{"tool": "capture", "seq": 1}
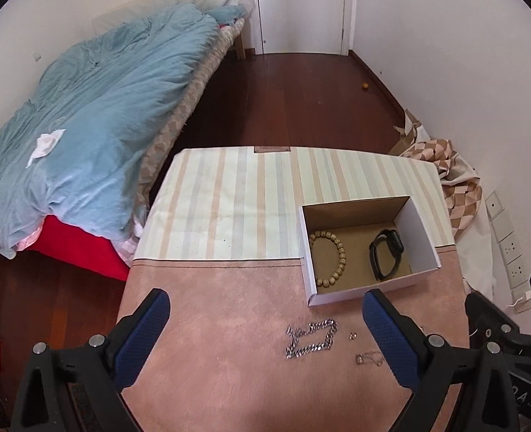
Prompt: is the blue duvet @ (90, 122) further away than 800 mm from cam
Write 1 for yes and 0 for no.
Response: 0

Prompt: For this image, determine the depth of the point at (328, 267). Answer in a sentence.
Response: From where the picture was taken, the point at (328, 267) is about 333 mm away.

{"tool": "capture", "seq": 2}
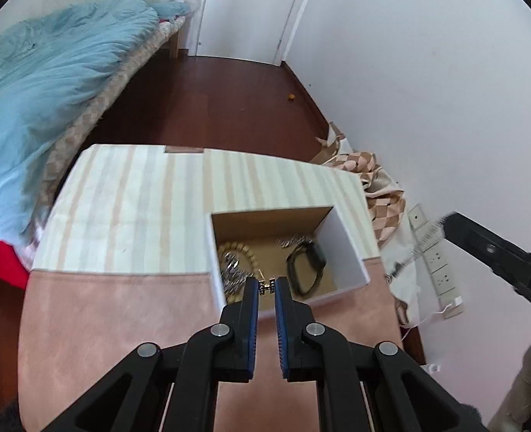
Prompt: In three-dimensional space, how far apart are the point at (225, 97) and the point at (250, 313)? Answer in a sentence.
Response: The actual distance between the point at (225, 97) and the point at (250, 313) is close to 1620 mm.

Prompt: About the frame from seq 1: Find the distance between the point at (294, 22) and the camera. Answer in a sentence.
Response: The distance from the camera to the point at (294, 22) is 1683 mm.

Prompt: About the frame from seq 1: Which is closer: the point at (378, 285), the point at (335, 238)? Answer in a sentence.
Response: Between the point at (378, 285) and the point at (335, 238), the one more in the foreground is the point at (378, 285).

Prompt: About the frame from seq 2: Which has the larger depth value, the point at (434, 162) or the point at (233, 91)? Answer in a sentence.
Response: Of the point at (434, 162) and the point at (233, 91), the one sitting further away is the point at (233, 91).

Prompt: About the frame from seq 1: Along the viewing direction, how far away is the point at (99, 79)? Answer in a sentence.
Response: The estimated depth of the point at (99, 79) from the camera is 658 mm.

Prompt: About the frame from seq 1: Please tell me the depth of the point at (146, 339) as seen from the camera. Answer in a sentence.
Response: The camera sees the point at (146, 339) at a depth of 78 mm.

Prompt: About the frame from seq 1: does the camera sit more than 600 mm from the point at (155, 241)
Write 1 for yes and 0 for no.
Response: 0

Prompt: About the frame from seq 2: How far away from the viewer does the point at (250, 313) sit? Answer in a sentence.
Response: The picture puts the point at (250, 313) at a depth of 92 mm.

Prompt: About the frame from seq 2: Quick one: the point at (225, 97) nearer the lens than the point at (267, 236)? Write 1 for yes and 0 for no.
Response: 0

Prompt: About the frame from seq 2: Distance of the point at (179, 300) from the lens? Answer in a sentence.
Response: The estimated depth of the point at (179, 300) from the camera is 266 mm.

